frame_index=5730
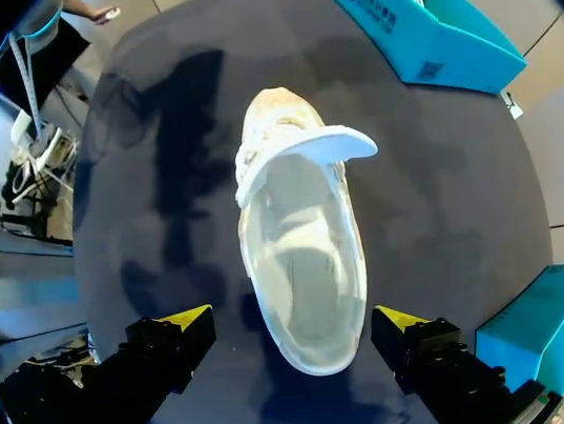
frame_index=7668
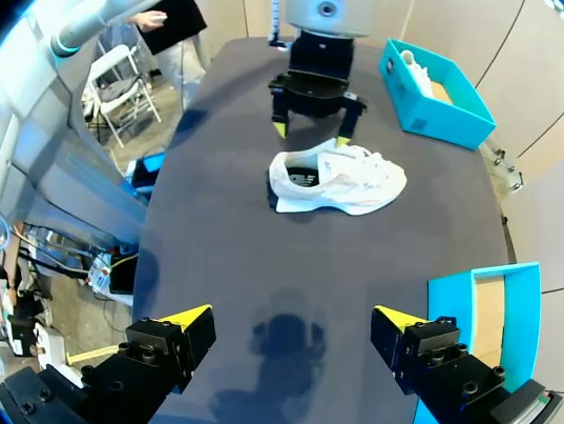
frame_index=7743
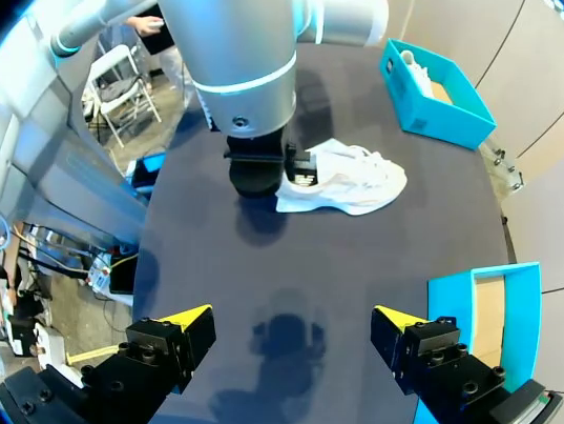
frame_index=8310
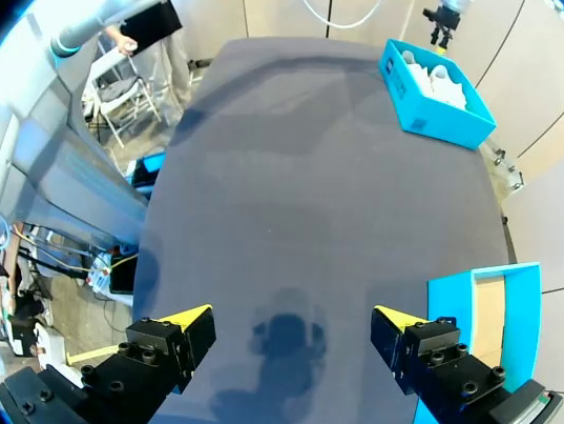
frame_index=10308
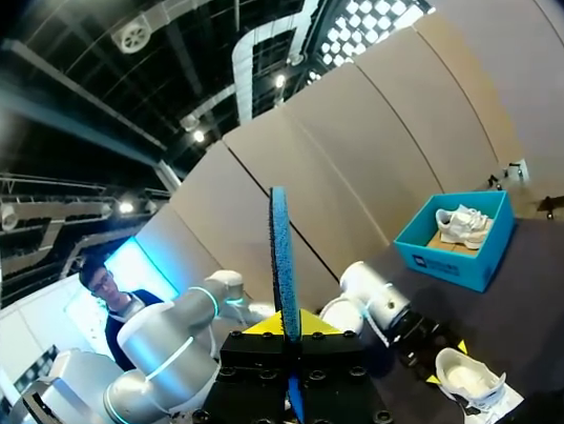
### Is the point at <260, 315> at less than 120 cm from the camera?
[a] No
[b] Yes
b

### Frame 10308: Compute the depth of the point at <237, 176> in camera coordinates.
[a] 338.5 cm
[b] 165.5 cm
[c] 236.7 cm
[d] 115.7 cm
b

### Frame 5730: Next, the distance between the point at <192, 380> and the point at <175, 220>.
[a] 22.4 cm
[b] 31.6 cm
a

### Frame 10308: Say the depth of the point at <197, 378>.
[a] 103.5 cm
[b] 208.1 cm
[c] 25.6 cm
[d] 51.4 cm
c

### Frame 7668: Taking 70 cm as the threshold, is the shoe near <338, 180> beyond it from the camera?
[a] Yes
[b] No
b

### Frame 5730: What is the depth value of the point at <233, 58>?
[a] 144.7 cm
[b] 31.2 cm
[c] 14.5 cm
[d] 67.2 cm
b

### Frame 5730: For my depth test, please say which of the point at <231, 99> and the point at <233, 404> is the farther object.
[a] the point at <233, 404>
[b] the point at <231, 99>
b

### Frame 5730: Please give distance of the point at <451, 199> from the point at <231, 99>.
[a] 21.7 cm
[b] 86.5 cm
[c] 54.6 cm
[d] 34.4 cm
d

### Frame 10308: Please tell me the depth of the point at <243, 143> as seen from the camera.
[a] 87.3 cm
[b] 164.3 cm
b

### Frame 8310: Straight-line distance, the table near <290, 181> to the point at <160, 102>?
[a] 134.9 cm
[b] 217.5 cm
a

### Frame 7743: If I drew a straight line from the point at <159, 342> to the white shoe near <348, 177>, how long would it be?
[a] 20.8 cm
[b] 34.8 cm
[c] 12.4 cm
b

